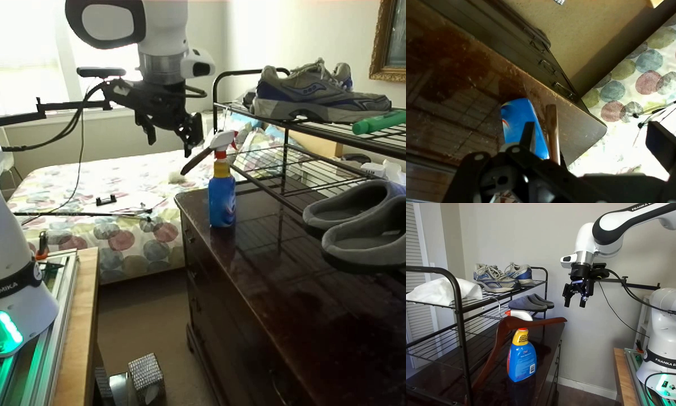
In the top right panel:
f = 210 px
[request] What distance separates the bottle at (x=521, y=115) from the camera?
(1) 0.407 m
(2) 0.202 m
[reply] 1
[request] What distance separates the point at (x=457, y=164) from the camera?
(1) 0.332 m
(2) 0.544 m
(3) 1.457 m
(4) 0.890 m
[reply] 2
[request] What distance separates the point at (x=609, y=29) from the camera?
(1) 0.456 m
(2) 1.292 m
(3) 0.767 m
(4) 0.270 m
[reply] 2
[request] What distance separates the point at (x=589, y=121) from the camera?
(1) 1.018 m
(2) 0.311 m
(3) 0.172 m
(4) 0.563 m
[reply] 4
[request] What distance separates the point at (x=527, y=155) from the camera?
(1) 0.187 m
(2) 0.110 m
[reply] 2
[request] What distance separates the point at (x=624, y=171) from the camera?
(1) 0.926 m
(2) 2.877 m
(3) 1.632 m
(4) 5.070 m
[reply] 3
